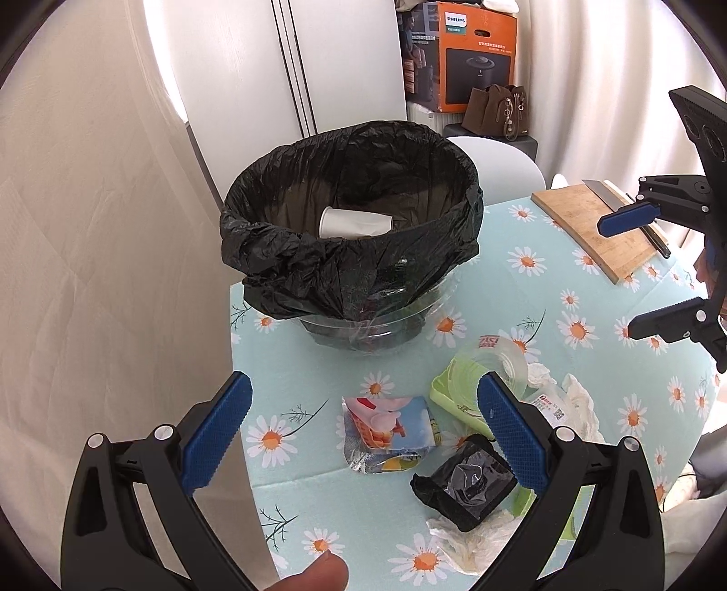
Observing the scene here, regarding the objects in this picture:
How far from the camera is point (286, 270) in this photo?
6.52 inches

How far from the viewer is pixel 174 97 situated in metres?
0.732

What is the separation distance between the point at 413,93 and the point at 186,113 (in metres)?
1.044

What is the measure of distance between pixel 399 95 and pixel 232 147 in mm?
820

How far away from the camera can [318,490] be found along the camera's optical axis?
22.9 cm

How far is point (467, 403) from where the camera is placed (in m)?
0.221

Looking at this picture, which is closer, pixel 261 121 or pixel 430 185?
pixel 430 185

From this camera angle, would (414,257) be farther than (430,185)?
No

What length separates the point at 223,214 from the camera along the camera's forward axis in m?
0.201

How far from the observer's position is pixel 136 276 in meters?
0.419

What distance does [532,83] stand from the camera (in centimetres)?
79.2

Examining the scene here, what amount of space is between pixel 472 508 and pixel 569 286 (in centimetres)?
34.0

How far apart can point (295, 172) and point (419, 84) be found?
110.3 cm

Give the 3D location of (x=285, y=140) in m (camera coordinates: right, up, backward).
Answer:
(-0.350, 0.706, -1.102)

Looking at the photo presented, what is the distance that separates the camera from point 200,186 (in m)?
0.910

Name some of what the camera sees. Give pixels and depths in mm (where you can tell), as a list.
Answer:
- cartoon snack wrapper (391, 425): 246 mm
- clear bin (371, 335)
- white paper cup (355, 222): 350 mm
- scrunched black wrapper (464, 482): 178 mm
- brown handbag (495, 109): 818 mm
- knife (604, 195)

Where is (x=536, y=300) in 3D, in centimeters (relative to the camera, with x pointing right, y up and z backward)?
(24.2, -0.7, -33.4)

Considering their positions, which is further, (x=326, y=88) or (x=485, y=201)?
(x=326, y=88)
